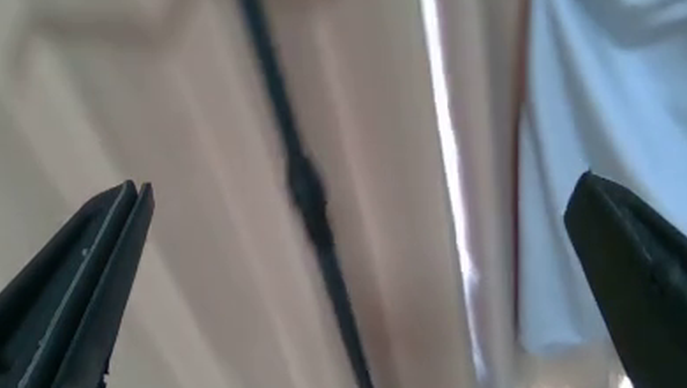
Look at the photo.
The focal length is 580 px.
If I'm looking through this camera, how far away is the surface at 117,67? Estimated at 59.6 centimetres.
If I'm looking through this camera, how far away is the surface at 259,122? Estimated at 65.7 centimetres.
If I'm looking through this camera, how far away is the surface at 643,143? Estimated at 61.2 centimetres.
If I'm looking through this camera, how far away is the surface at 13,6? Estimated at 54.8 centimetres.
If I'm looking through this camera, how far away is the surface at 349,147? Estimated at 69.8 centimetres.
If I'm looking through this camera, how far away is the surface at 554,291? Estimated at 83.1 centimetres.
